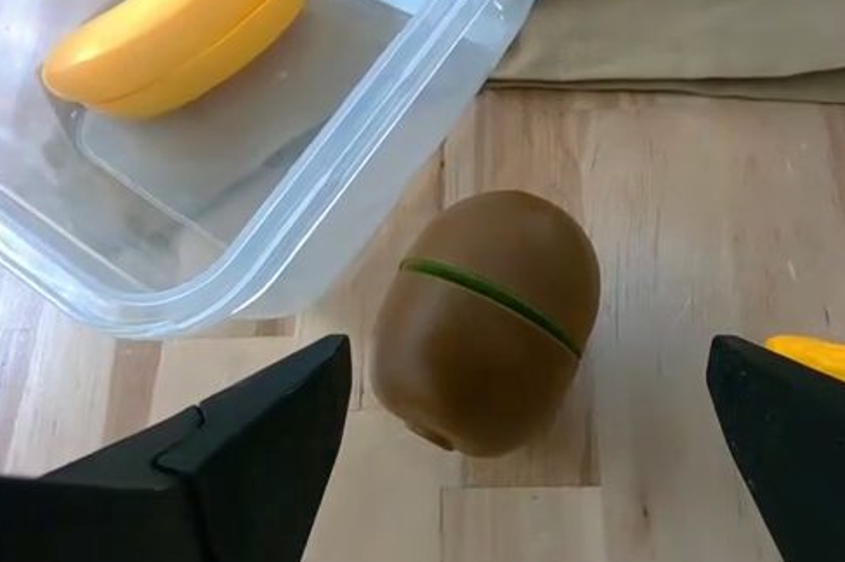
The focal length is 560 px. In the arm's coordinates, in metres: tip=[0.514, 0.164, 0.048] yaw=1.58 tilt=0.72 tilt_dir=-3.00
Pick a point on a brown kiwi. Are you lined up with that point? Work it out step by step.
Brown kiwi: pixel (488, 323)
Where the gripper would land if it went straight down: (545, 380)
Offset right in the picture ≈ -0.012 m
Offset up in the picture ≈ 0.012 m
Picture right, in the arm's axes = (cos(yaw), sin(yaw)) = (cos(1.58), sin(1.58)) = (-0.009, 1.000)
Picture up, in the arm's axes = (-sin(yaw), cos(yaw)) = (-1.000, -0.009)
Move = offset right * picture right + offset up * picture up = -0.012 * (-0.009, 1.000) + 0.012 * (-1.000, -0.009) = (-0.012, -0.012) m
Goal = tip + move = (0.514, 0.164) + (-0.012, -0.012) = (0.502, 0.152) m
Length of the move = sqrt((-0.012)^2 + (-0.012)^2) = 0.017 m
Lined up (within 0.02 m)? 0.017 < 0.02, so yes
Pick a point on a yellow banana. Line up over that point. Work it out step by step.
Yellow banana: pixel (176, 28)
Where the gripper would land if it went straight down: (545, 380)
Offset right in the picture ≈ -0.111 m
Offset up in the picture ≈ 0.112 m
Picture right, in the arm's axes = (cos(yaw), sin(yaw)) = (cos(1.58), sin(1.58)) = (-0.009, 1.000)
Picture up, in the arm's axes = (-sin(yaw), cos(yaw)) = (-1.000, -0.009)
Move = offset right * picture right + offset up * picture up = -0.111 * (-0.009, 1.000) + 0.112 * (-1.000, -0.009) = (-0.111, -0.112) m
Goal = tip + move = (0.514, 0.164) + (-0.111, -0.112) = (0.403, 0.052) m
Length of the move = sqrt((-0.111)^2 + (-0.112)^2) = 0.158 m
Lined up already (within 0.02 m)? 0.158 >= 0.02, so no
